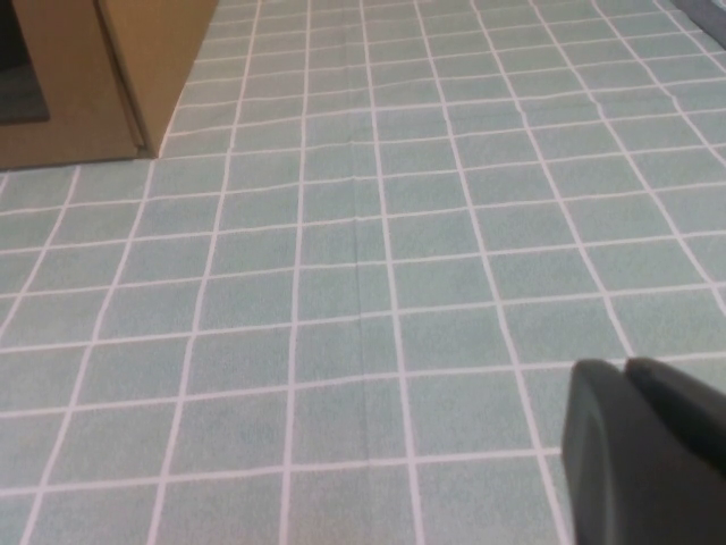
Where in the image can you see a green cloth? (373, 283)
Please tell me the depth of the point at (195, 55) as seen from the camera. Approx. 56.5 cm
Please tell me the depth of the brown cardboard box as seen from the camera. Approx. 40.2 cm
